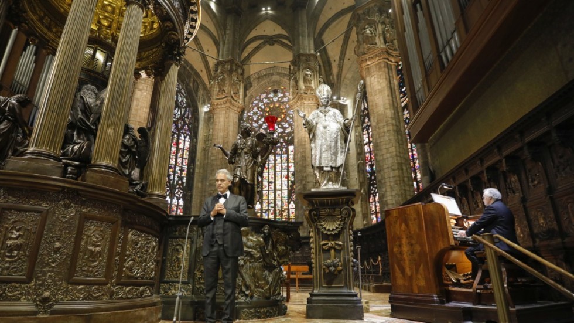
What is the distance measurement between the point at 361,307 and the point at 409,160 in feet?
25.8

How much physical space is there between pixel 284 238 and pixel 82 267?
2.36 meters

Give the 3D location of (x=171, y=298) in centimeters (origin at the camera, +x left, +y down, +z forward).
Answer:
(142, 168, 388)

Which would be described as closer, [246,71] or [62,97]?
[62,97]

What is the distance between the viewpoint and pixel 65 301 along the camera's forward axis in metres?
2.76

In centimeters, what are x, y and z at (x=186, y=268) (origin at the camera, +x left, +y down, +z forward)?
(127, 135, 398)

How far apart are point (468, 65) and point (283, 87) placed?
52.3 feet

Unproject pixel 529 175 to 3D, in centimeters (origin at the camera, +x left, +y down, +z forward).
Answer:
(-316, 18, 410)

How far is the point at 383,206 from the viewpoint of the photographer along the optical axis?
10.0 m

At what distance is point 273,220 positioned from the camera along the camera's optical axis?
4336mm

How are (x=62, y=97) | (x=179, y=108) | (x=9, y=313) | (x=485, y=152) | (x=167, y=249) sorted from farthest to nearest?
1. (x=179, y=108)
2. (x=485, y=152)
3. (x=167, y=249)
4. (x=62, y=97)
5. (x=9, y=313)

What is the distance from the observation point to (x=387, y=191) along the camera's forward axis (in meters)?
10.2

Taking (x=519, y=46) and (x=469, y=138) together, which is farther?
(x=469, y=138)

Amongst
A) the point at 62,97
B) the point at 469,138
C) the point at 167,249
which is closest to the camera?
the point at 62,97

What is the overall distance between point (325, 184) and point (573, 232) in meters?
2.71

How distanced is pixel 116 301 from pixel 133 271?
35cm

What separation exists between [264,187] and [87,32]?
1549 cm

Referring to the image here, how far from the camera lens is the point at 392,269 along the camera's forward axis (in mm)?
3762

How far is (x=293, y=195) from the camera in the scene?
59.1 feet

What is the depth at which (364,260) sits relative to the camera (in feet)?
39.4

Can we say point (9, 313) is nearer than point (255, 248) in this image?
Yes

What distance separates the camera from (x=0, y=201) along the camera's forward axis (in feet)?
8.89

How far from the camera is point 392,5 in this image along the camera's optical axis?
9.05m
